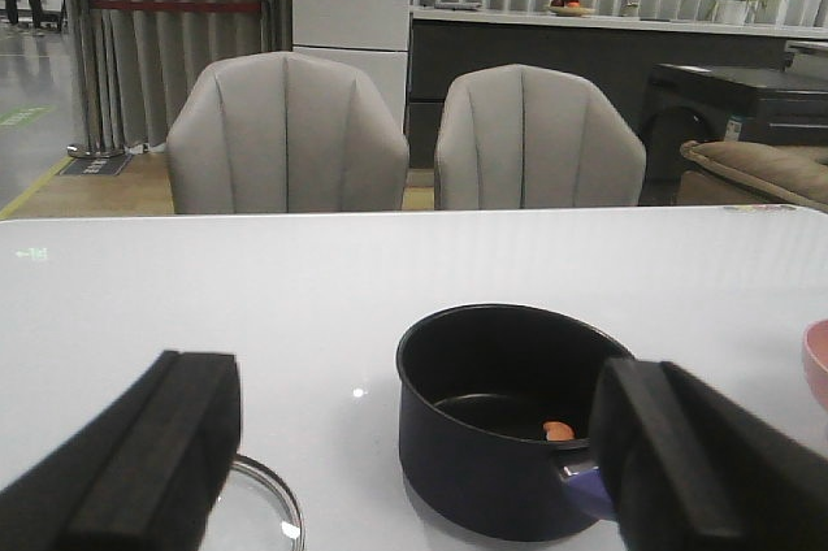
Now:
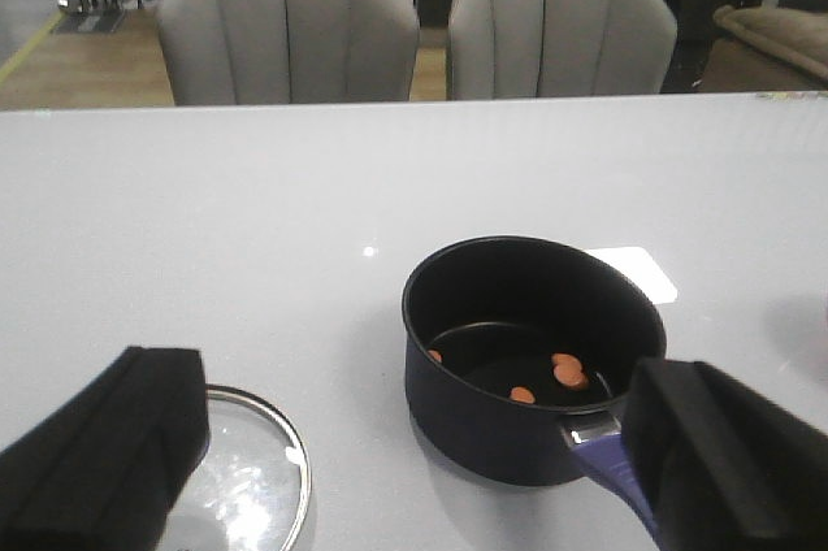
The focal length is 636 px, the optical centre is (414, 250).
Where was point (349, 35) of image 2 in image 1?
[344, 162]
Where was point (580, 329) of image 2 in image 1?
[570, 394]
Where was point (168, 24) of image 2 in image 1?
[176, 147]
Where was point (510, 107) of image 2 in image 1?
[495, 215]
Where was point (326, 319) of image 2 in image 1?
[322, 393]
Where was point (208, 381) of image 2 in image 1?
hidden
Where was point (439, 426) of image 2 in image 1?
[435, 481]
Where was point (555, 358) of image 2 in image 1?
[547, 425]
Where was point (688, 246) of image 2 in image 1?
[670, 330]
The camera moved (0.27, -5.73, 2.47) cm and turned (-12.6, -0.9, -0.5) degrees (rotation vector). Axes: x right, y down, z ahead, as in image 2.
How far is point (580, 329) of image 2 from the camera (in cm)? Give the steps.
Match in image 1: (570, 394)
Lens distortion: small
Corrected for the turn = (570, 394) rotated by (12.6, 0.9, 0.5) degrees = (576, 253)
Parallax in y = 253 − 329 = -76 px
Pixels from centre = 253 − 250 = 3 px
Depth = (focal length × move down − pixels from centre × move ahead) / parallax = (636 × (-5.73) − 3 × 2.47) / (-76) = (-3644.28 − 7.41) / (-76) = -3651.69 / (-76) = 48.0 cm
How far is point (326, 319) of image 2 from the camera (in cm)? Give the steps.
Match in image 1: (322, 393)
Lens distortion: small
Corrected for the turn = (322, 393) rotated by (12.6, 0.9, 0.5) degrees = (334, 250)
Parallax in y = 250 − 319 = -69 px
Pixels from centre = 250 − 250 = 0 px
Depth = (focal length × move down − pixels from centre × move ahead) / parallax = (636 × (-5.73) − 0 × 2.47) / (-69) = (-3644.28 − 0) / (-69) = -3644.28 / (-69) = 52.8 cm
